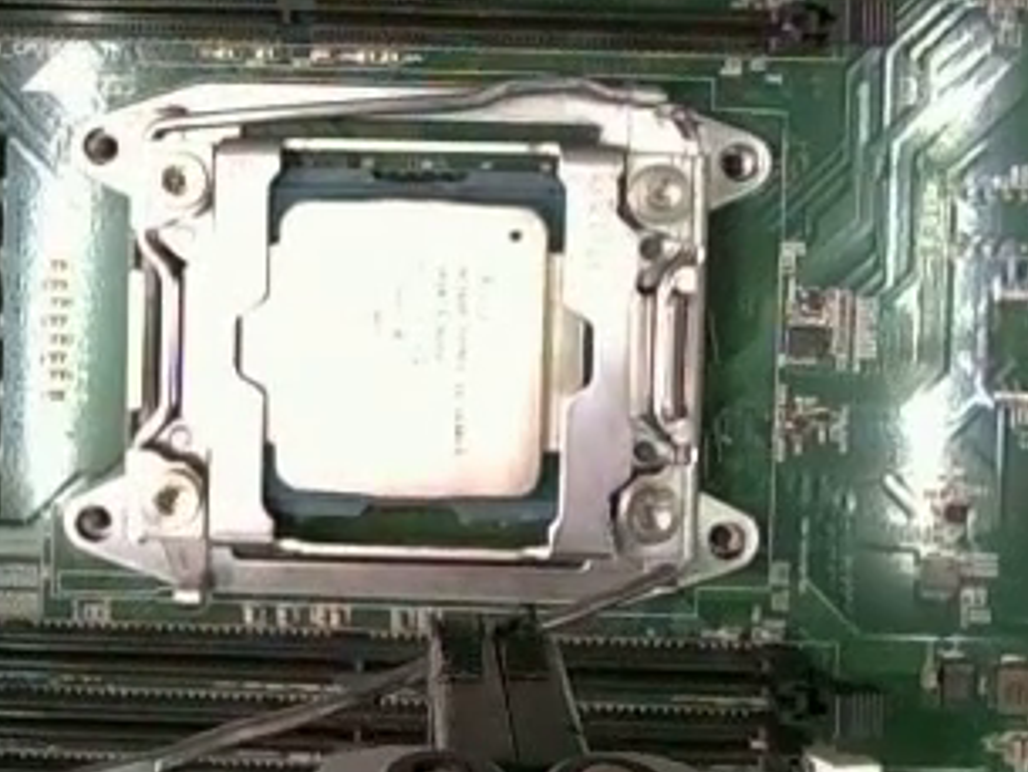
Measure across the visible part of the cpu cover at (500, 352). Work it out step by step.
Physical size ~ 8.2 cm
Edges: (131, 340), (701, 360)
Size in pixels = sqrt((701 - 131)**2 + (360 - 340)**2) = 570 px
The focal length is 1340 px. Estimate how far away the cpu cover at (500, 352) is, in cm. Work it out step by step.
Distance = focal length * physical size / size in pixels = 1340 * 8.2 / 570 = 19.3 cm
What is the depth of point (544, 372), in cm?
19.1
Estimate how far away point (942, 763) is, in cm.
19.9
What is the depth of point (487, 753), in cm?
12.5
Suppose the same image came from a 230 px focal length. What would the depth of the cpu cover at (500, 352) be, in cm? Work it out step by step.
Distance = focal length * physical size / size in pixels = 230 * 8.2 / 570 = 3.3 cm
